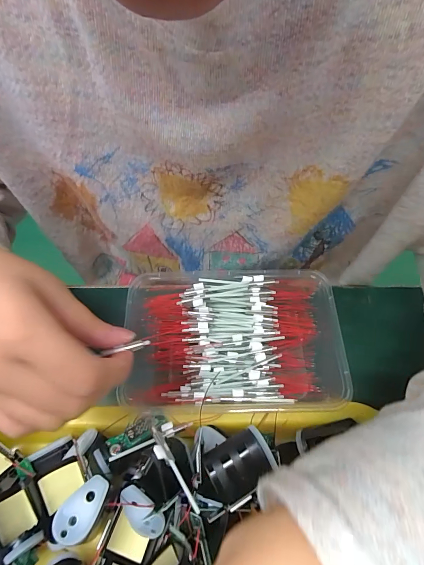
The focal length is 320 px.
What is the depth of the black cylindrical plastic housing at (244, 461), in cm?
20.9
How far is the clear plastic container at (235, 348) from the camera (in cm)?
26.3
